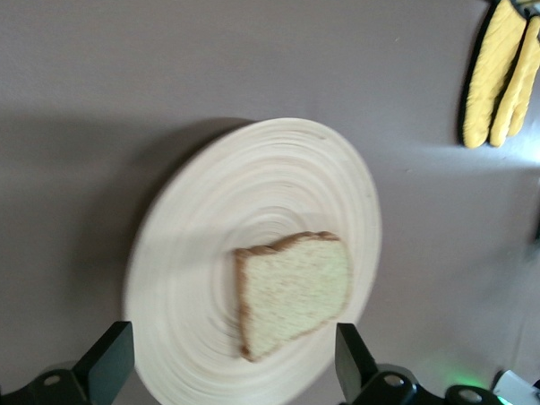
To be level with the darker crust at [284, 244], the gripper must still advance 19.6 centimetres.
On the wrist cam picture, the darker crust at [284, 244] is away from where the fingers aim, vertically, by 1.3 centimetres up.
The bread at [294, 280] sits 20.7 centimetres from the gripper's fingertips.
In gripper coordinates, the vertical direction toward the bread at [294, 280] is down.
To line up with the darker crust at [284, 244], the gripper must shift right.
